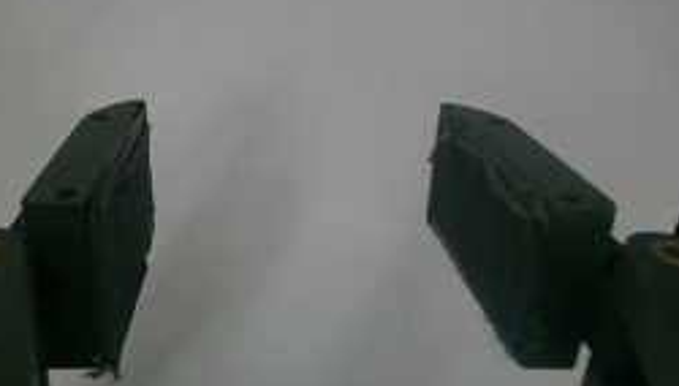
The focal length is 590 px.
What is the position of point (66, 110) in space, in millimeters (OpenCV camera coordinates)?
(-70, -21, 141)

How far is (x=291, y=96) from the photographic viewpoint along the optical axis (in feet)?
0.53

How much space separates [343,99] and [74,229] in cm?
10.7

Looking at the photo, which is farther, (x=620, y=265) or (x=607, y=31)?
(x=607, y=31)

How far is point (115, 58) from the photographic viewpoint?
0.486 ft

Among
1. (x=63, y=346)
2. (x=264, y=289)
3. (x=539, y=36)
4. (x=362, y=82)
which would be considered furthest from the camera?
(x=539, y=36)

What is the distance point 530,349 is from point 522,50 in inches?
4.93

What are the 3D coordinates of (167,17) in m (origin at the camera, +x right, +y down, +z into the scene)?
(-0.047, -0.048, 0.155)

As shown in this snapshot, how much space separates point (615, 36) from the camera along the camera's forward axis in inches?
7.91

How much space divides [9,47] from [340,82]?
0.09 metres

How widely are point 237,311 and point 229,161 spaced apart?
0.04m

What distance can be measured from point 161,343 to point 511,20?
141 mm

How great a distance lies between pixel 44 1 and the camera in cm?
14.5

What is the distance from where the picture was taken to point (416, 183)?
168 mm

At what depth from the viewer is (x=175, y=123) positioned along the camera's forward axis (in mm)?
150

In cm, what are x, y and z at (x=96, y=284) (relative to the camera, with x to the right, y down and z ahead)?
(-3.2, 1.2, 7.4)

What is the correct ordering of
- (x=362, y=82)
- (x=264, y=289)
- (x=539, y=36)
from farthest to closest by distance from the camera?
(x=539, y=36) > (x=362, y=82) > (x=264, y=289)

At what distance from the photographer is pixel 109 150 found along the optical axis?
0.268 ft

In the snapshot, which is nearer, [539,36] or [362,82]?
[362,82]

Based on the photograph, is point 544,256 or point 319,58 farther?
point 319,58

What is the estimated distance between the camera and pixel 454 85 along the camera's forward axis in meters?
0.18

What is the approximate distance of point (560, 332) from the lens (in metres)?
0.09

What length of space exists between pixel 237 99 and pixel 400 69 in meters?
0.05
